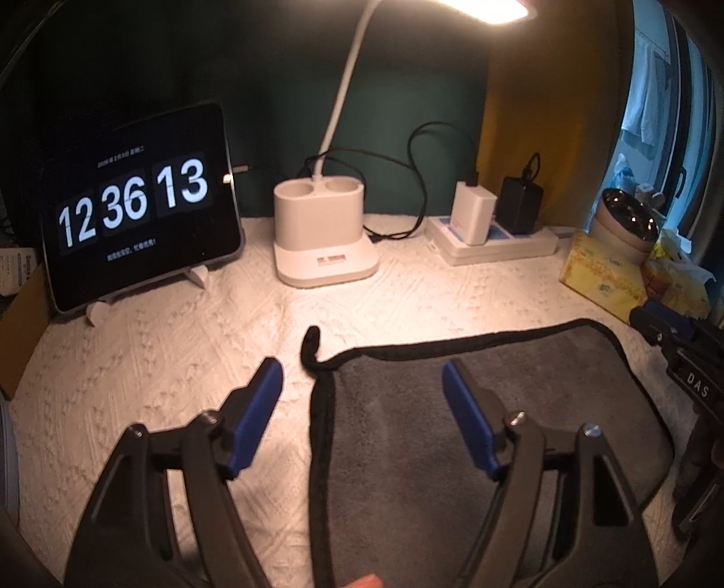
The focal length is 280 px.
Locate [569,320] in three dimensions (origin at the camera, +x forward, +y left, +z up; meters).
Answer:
(0.230, -0.219, -0.028)

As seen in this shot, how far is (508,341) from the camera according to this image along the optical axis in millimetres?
202

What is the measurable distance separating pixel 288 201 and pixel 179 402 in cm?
19.6

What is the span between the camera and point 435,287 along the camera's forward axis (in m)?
0.262

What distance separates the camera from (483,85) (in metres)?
0.238

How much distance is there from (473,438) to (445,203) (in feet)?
1.031

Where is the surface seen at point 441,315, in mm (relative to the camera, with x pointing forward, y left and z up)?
(233, -71, -19)

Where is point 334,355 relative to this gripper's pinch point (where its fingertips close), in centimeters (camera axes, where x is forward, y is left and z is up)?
(5.6, 1.7, -0.8)

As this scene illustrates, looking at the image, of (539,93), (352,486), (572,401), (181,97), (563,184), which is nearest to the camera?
(352,486)

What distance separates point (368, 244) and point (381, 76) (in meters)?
0.185

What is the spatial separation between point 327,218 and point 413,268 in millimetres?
102

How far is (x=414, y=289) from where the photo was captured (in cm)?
25.9

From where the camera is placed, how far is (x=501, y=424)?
2.74 inches

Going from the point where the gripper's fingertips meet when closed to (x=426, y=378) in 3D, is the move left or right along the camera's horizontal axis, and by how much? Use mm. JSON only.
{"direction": "right", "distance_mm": 45}

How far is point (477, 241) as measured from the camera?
279 mm

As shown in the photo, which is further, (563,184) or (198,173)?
(563,184)

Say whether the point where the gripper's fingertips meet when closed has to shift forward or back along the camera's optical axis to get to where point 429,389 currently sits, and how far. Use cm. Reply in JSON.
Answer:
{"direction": "forward", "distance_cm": 3.8}

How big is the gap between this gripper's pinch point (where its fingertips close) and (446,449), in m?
0.074

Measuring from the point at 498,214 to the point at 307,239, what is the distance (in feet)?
0.805

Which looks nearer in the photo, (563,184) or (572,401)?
(572,401)

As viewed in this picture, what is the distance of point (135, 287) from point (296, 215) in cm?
19.9

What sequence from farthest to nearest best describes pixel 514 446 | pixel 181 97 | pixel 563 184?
pixel 563 184
pixel 181 97
pixel 514 446

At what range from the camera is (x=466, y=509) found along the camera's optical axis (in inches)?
4.11

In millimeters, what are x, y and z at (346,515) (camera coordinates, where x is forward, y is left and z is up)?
(103, 6, -109)

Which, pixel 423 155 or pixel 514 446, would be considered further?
pixel 423 155

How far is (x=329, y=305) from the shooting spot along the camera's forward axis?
236mm

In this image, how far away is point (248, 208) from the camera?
1.071ft
